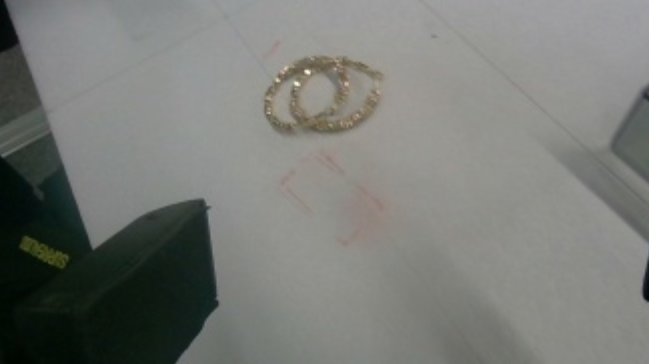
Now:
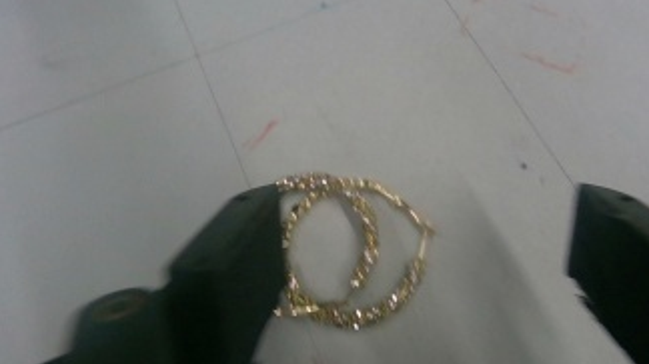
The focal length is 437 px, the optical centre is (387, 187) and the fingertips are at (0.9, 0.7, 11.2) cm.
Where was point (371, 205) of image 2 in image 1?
[343, 71]
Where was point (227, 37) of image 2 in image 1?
[242, 4]
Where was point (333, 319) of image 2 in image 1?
[327, 126]
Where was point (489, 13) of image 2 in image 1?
out of view
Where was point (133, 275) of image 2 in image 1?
[205, 128]
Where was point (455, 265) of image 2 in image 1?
[398, 90]
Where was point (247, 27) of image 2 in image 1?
out of view
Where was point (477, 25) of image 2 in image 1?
out of view
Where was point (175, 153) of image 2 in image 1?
[222, 68]
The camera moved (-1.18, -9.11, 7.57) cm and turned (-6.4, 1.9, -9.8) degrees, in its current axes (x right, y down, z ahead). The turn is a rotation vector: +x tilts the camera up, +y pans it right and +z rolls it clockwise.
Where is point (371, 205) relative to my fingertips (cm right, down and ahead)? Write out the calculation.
In image 1: (343, 71)
Lens distortion: small
Without the rotation = (343, 71) rotated by (6.4, -1.9, 9.8) degrees = (352, 9)
Shift in y = 9 - 205 = -196 px
Pixels from centre = 9 - 187 = -178 px
Depth = (focal length * move down - pixels from centre * move ahead) / shift = (437 * (-9.11) - (-178) * 7.57) / (-196) = (-3981.07 - (-1347.46)) / (-196) = -2633.61 / (-196) = 13.4 cm
Right of the camera = (x - centre x) * depth / focal length = (371 - 387) * 13.4 / 437 = -0.5 cm
Down from the camera = (y - centre y) * depth / focal length = (205 - 187) * 13.4 / 437 = 0.6 cm
Offset = (right, down, depth) - fingertips = (-0.5, 0.6, 13.4) - (0.9, 0.7, 11.2) = (-1.4, -0.1, 2.2) cm
Would closing now pinch that exact spot? no
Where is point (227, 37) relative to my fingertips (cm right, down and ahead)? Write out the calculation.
In image 1: (242, 4)
Lens distortion: small
Without the rotation = (242, 4) rotated by (6.4, -1.9, 9.8) degrees = (257, -84)
Shift in y = -84 - 37 = -121 px
Pixels from centre = -84 - 187 = -271 px
Depth = (focal length * move down - pixels from centre * move ahead) / shift = (437 * (-9.11) - (-271) * 7.57) / (-121) = (-3981.07 - (-2051.47)) / (-121) = -1929.6 / (-121) = 15.9 cm
Right of the camera = (x - centre x) * depth / focal length = (227 - 387) * 15.9 / 437 = -5.8 cm
Down from the camera = (y - centre y) * depth / focal length = (37 - 187) * 15.9 / 437 = -5.5 cm
Offset = (right, down, depth) - fingertips = (-5.8, -5.5, 15.9) - (0.9, 0.7, 11.2) = (-6.7, -6.2, 4.7) cm
Would closing now pinch that exact spot? no
